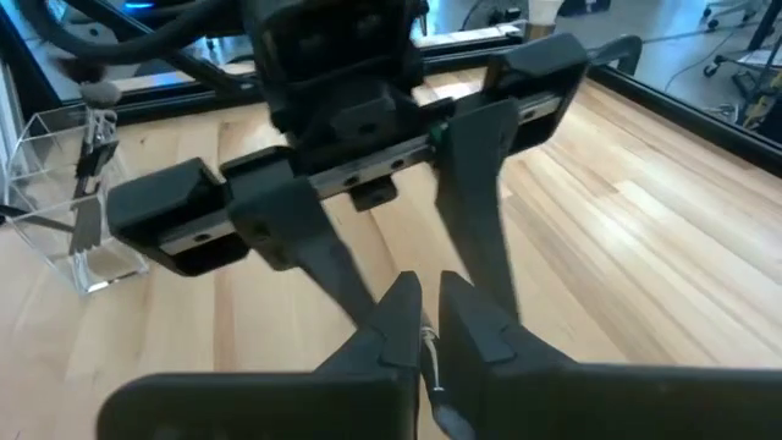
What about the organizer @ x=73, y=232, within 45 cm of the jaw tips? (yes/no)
yes
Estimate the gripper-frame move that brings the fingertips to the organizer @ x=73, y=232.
left: 24.8 cm, down: 5.6 cm, forward: 17.9 cm
